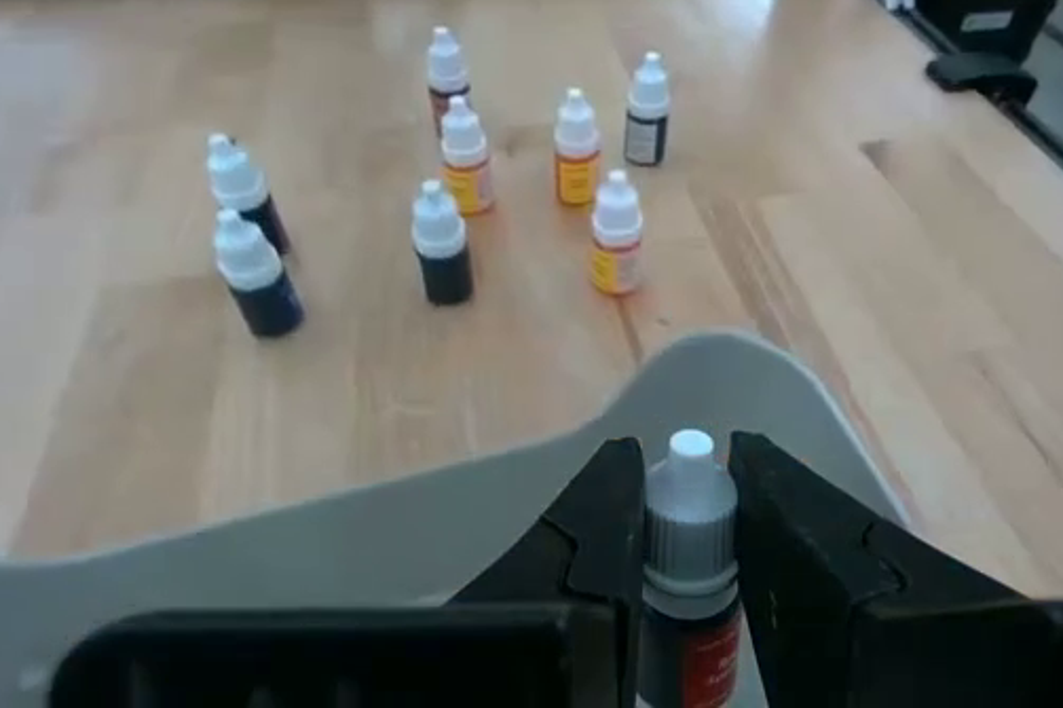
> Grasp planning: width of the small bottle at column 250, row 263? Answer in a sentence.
It measures about 0.017 metres.
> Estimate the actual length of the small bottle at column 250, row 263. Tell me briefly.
Roughly 0.045 metres at its longest.
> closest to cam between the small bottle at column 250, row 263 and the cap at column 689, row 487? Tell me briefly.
The cap, I think.
